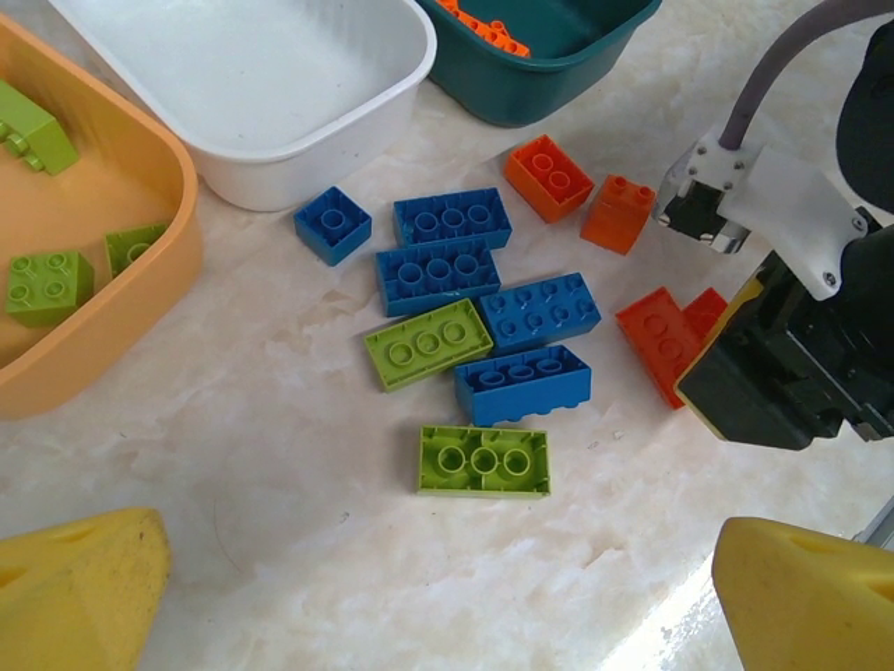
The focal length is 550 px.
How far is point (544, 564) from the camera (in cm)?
26.9
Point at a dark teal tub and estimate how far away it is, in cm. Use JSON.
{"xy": [579, 59], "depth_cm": 32.5}
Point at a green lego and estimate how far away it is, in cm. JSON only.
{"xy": [449, 336], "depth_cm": 30.0}
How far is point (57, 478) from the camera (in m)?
0.256
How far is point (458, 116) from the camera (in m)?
0.378
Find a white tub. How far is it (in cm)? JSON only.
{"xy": [284, 94], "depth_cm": 36.3}
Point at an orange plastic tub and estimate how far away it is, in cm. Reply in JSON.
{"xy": [132, 181], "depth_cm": 31.5}
